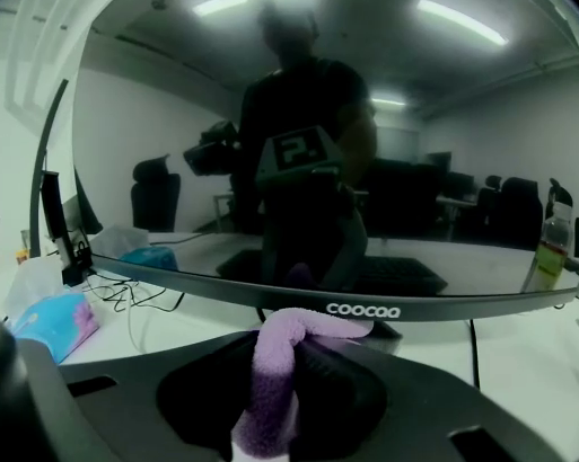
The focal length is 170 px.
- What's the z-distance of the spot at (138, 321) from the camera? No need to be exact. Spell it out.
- twenty centimetres
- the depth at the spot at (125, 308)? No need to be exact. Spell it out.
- twenty-two centimetres
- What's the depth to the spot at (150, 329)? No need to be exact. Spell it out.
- nineteen centimetres
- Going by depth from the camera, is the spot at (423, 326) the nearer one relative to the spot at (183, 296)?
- yes
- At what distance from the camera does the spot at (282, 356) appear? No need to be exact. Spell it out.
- eight centimetres
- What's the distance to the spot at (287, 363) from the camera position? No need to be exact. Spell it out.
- eight centimetres
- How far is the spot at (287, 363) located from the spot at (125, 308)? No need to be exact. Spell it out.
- thirty-four centimetres
